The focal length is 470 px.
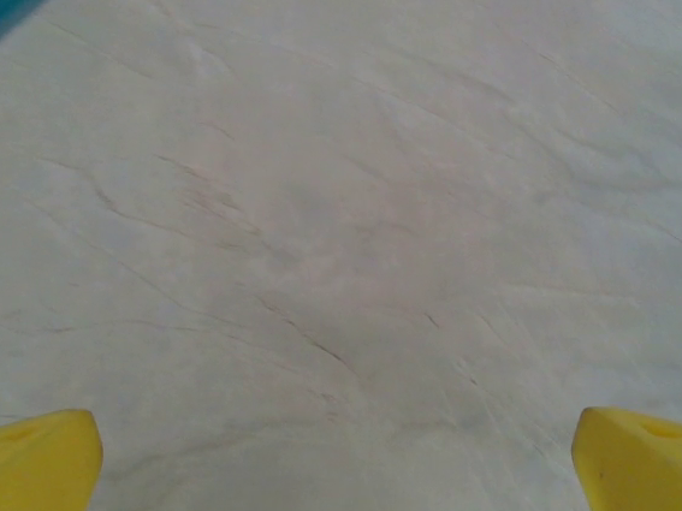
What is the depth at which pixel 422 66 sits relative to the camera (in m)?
0.253

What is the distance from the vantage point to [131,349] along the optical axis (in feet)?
0.522

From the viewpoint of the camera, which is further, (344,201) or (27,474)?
(344,201)

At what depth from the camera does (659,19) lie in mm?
320

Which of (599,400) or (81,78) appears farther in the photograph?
(81,78)

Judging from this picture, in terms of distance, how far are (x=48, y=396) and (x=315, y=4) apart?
231 millimetres

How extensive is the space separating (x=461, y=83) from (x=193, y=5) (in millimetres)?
147

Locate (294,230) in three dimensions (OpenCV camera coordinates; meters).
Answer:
(-0.019, -0.010, 0.192)

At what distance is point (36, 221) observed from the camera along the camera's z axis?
6.84 inches

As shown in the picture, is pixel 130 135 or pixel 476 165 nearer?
pixel 130 135

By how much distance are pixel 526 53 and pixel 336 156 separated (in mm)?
146

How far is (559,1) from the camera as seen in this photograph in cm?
30.8

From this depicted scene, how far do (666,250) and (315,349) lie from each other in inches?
6.94

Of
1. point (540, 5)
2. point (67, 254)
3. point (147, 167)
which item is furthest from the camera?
point (540, 5)

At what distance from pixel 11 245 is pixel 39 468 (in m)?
0.123

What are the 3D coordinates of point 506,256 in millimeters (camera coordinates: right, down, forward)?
(72, 1, 206)

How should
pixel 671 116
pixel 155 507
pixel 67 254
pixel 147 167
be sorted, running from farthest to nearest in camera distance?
pixel 671 116 > pixel 147 167 > pixel 67 254 > pixel 155 507

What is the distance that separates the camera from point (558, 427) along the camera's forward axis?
17.5cm

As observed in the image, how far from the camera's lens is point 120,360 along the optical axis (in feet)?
0.515

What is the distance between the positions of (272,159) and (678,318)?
0.192 metres

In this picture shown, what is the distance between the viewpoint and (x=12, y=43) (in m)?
0.210

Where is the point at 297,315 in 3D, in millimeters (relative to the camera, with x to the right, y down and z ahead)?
(-16, 22, 176)

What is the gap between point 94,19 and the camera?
0.226 m
